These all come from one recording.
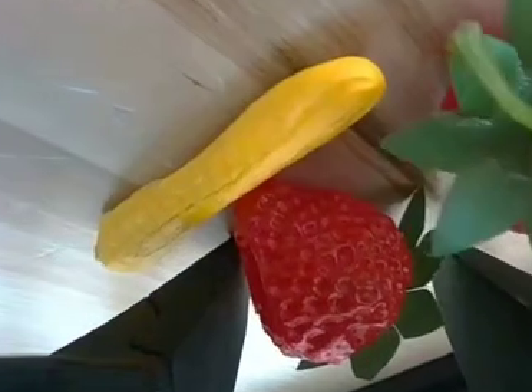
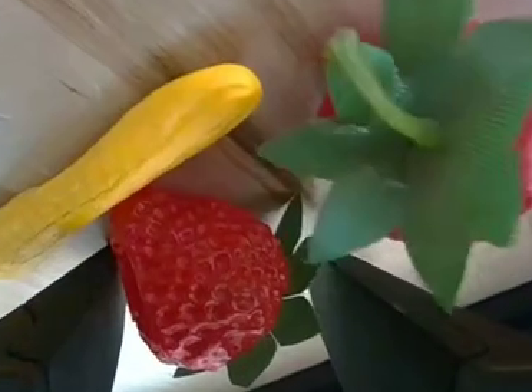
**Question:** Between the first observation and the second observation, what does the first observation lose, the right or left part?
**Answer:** Right

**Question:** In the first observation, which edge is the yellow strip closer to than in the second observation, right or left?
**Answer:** Right

